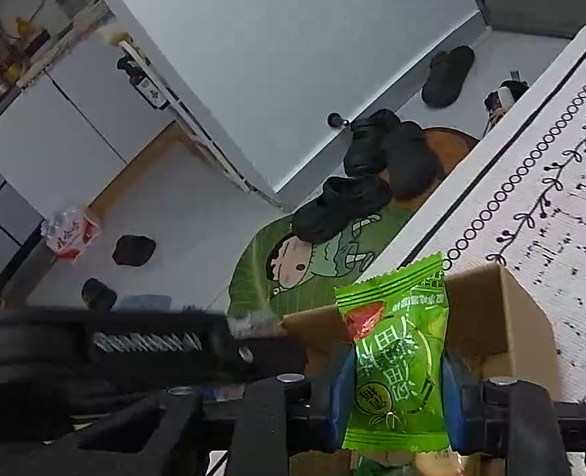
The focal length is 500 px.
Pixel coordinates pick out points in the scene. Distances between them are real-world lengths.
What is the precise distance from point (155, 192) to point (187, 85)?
1023 mm

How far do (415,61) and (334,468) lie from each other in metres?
1.412

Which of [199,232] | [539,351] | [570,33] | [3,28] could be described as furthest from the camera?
[3,28]

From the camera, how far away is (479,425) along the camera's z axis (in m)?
0.085

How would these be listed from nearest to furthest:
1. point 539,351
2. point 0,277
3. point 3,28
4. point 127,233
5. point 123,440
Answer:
point 123,440, point 539,351, point 127,233, point 3,28, point 0,277

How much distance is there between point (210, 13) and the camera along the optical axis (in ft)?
3.867

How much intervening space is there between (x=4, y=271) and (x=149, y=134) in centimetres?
133.6

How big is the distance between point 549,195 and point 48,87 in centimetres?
235.2

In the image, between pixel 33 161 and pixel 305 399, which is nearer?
pixel 305 399

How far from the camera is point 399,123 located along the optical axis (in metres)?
1.388

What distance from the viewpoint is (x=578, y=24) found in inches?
47.18

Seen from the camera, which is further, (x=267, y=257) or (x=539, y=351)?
(x=267, y=257)

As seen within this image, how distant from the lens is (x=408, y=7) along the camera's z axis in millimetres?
1400

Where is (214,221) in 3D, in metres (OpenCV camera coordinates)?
(-0.269, -0.055, 1.697)

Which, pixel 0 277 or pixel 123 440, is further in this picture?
pixel 0 277

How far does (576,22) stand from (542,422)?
1515mm

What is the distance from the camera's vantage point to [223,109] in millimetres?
1293

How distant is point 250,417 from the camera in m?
0.083

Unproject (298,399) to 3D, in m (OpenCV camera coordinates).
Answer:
(0.000, 0.033, 0.100)

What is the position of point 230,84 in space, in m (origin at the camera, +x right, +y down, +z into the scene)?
(-0.174, -0.398, 1.274)

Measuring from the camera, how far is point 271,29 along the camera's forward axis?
126.2cm

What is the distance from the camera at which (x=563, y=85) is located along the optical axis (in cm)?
43.5

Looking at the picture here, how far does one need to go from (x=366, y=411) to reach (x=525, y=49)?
4.999 feet
